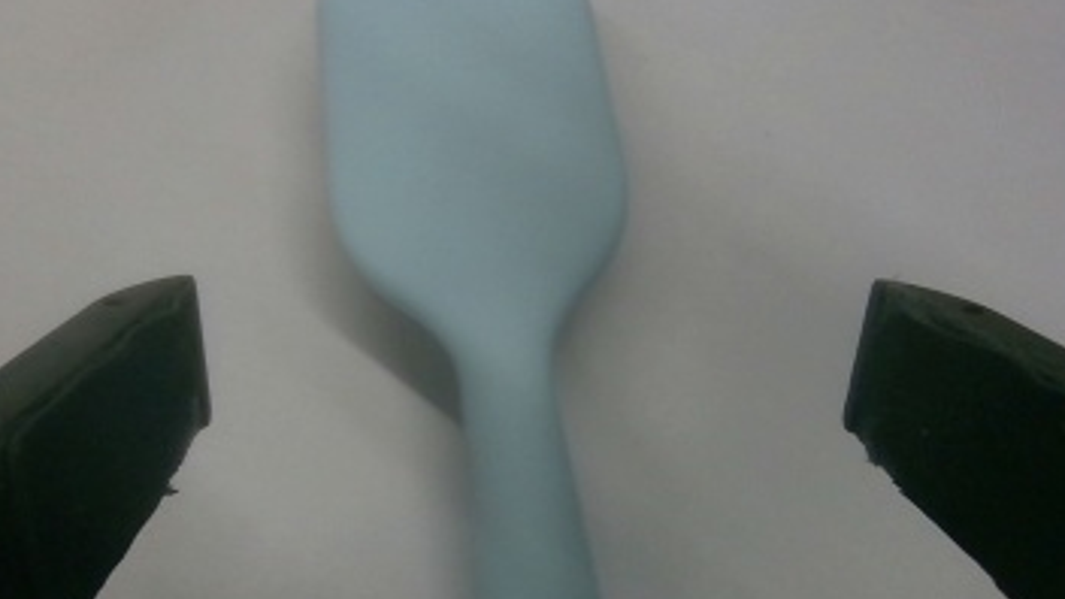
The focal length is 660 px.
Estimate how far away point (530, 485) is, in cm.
15.7
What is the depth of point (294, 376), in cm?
17.0
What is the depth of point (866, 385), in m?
0.08
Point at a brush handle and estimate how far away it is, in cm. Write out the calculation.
Location: (537, 579)
Endpoints: (477, 490), (574, 481)
Span in pixels = √((574 - 477)² + (490 - 481)²) = 97 px
Actual span ≈ 2.3 cm
Depth = focal length · actual span / span in pixels = 660 · 2.3 / 97 = 15.6 cm
